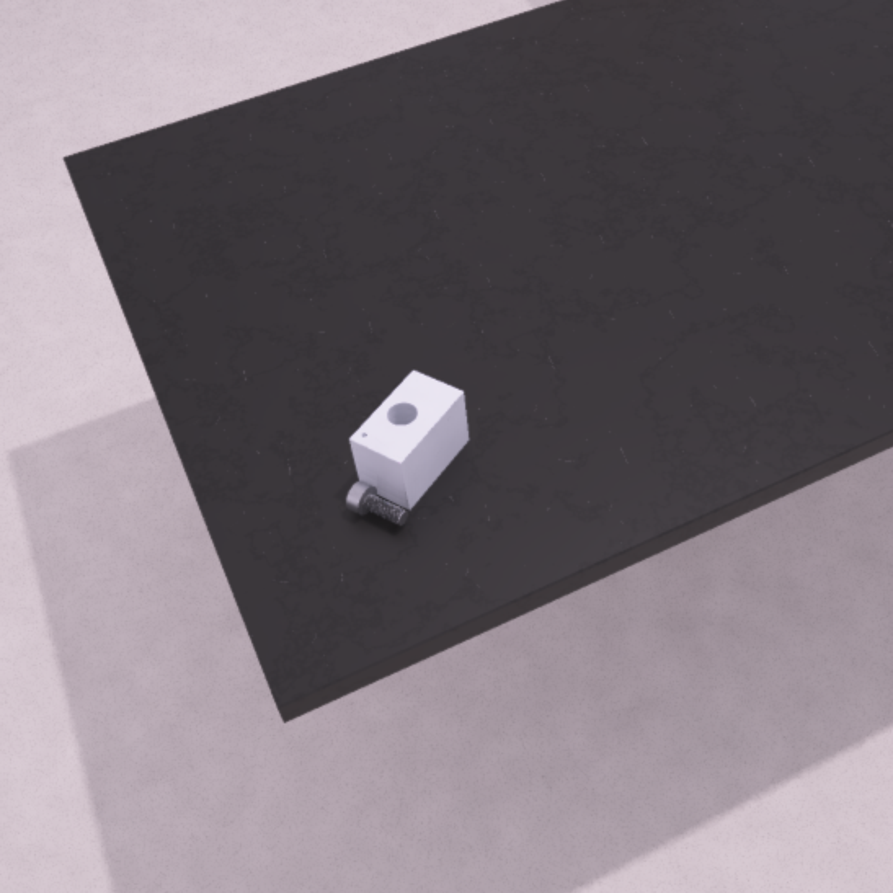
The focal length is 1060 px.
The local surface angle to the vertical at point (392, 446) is 90°.
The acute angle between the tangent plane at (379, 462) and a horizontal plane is 89°.
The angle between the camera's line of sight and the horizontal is 49°.
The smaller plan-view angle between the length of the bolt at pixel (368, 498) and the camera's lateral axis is 34°.
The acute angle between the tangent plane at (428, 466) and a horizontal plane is 90°.
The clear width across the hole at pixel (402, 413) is 3.0 cm.
